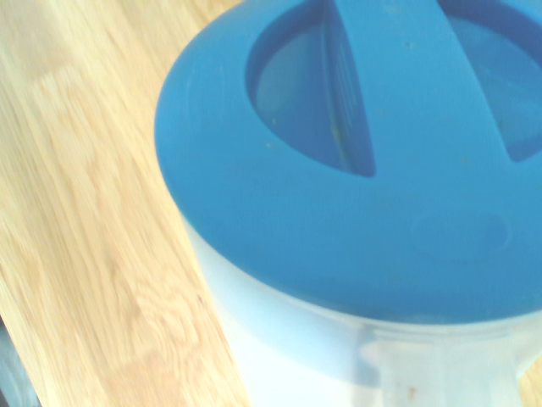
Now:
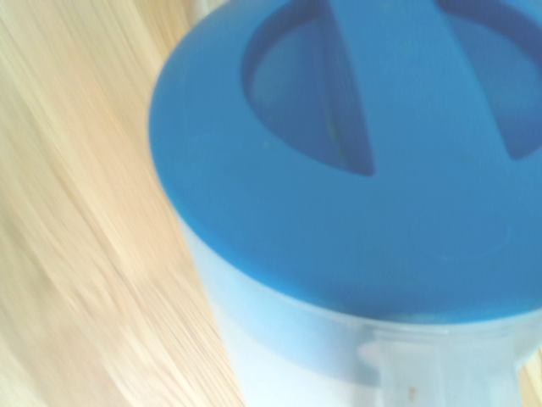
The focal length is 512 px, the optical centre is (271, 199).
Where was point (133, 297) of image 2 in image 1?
[209, 317]
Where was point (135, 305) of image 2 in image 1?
[211, 326]
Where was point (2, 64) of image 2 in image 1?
[100, 93]
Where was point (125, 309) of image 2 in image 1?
[201, 329]
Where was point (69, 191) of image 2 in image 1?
[152, 209]
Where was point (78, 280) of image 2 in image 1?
[156, 297]
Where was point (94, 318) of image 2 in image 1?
[170, 338]
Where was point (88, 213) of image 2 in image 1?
[169, 231]
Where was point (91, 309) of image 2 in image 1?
[167, 329]
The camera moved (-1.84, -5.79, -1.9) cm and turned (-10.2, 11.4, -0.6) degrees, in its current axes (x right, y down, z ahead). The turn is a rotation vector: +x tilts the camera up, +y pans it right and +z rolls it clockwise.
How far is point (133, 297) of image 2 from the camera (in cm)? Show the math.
In image 1: (209, 317)
Lens distortion: small
Corrected for the turn = (209, 317) rotated by (10.2, -11.4, 0.6) degrees = (104, 225)
Parallax in y = 225 - 297 = -72 px
Pixels from centre = 225 - 199 = 26 px
Depth = (focal length × move down - pixels from centre × move ahead) / parallax = (512 × (-5.79) - 26 × (-1.9)) / (-72) = (-2964.48 - (-49.4)) / (-72) = -2915.08 / (-72) = 40.5 cm
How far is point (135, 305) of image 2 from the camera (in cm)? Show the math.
In image 1: (211, 326)
Lens distortion: small
Corrected for the turn = (211, 326) rotated by (10.2, -11.4, 0.6) degrees = (106, 234)
Parallax in y = 234 - 305 = -71 px
Pixels from centre = 234 - 199 = 35 px
Depth = (focal length × move down - pixels from centre × move ahead) / parallax = (512 × (-5.79) - 35 × (-1.9)) / (-71) = (-2964.48 - (-66.5)) / (-71) = -2897.98 / (-71) = 40.8 cm
